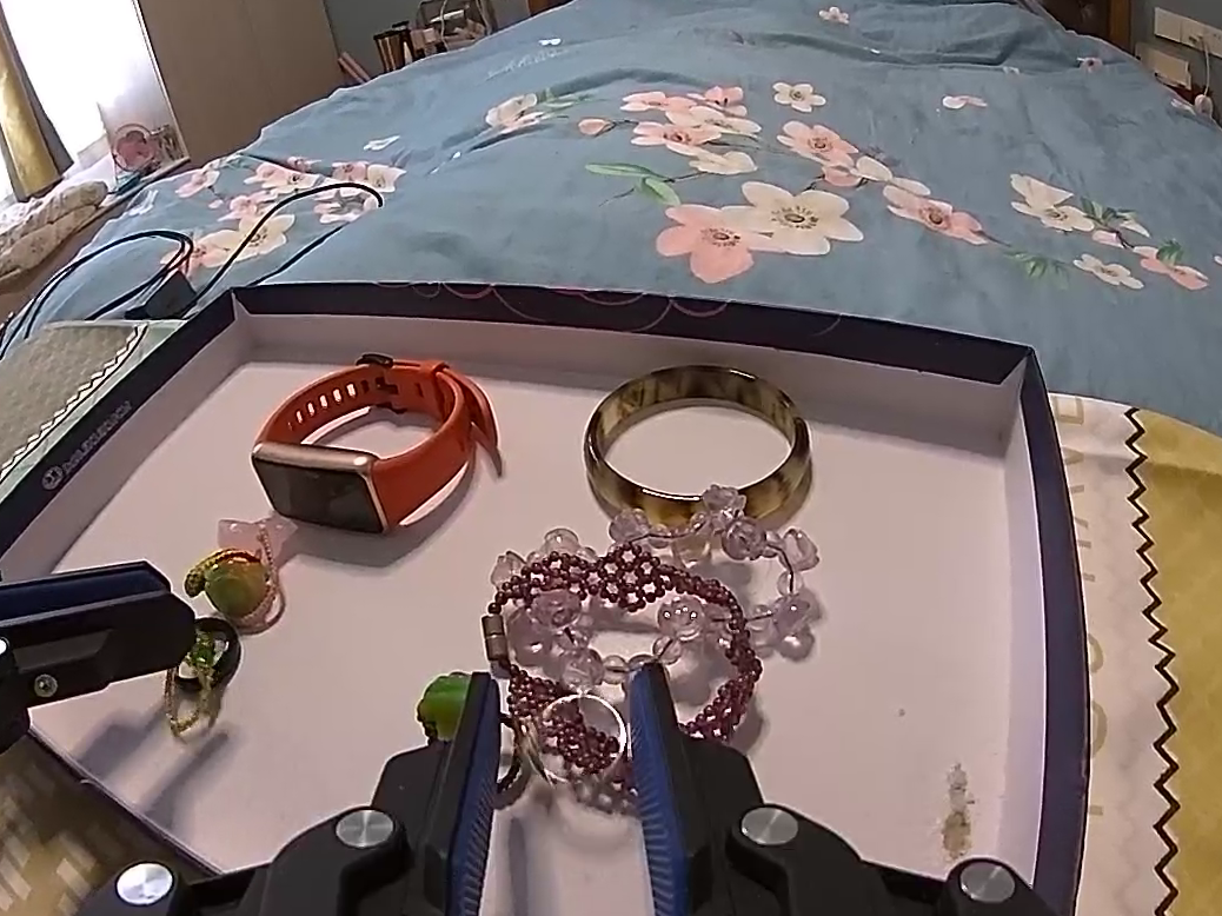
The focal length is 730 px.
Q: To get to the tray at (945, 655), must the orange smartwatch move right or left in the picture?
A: Right
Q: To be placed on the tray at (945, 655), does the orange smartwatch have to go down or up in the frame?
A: Down
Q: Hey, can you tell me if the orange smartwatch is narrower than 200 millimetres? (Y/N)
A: Y
